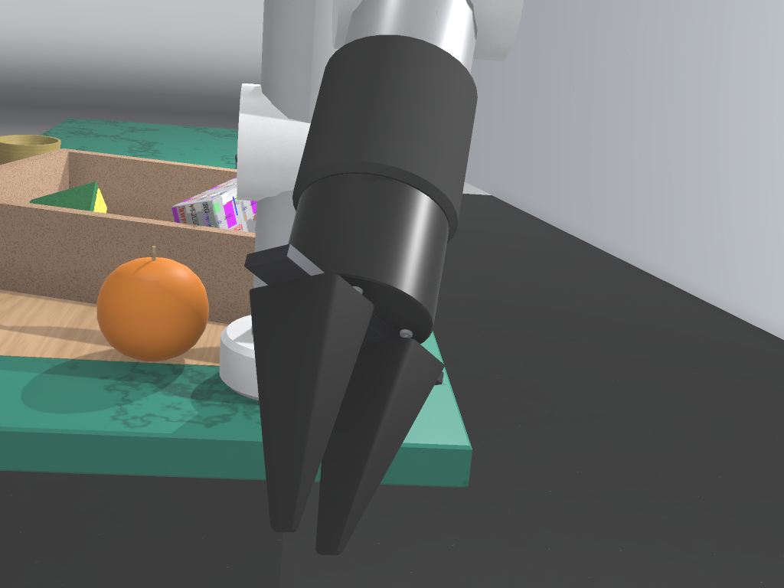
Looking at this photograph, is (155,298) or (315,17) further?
(155,298)

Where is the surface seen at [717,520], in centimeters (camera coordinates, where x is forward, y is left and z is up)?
(217.5, -69.7, -48.5)

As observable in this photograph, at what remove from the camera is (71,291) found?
2.774 ft

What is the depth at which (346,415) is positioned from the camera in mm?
383

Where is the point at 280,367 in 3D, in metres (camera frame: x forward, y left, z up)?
(0.355, 0.039, -0.026)

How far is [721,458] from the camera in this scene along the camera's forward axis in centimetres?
247.7

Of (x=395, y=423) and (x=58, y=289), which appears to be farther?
(x=58, y=289)

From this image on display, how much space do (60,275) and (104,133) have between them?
884mm

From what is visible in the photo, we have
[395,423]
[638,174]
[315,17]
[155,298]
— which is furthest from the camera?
[638,174]

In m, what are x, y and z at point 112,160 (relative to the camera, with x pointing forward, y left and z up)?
(1.075, 0.296, 0.141)

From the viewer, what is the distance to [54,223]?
32.74 inches

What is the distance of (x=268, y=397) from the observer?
0.355 metres

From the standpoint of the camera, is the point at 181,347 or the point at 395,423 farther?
the point at 181,347

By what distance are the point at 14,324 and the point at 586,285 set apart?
3259 millimetres

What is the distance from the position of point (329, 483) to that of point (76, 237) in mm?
529

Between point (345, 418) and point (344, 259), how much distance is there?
0.061 m

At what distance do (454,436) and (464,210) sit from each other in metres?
4.392

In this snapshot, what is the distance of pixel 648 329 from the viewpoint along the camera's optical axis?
340.7cm

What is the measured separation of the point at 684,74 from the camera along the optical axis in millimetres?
3868

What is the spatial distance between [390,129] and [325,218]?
45 millimetres

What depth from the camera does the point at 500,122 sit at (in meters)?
5.304

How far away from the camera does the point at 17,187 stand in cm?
99.8

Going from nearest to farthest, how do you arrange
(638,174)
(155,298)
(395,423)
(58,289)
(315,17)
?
(395,423) < (315,17) < (155,298) < (58,289) < (638,174)
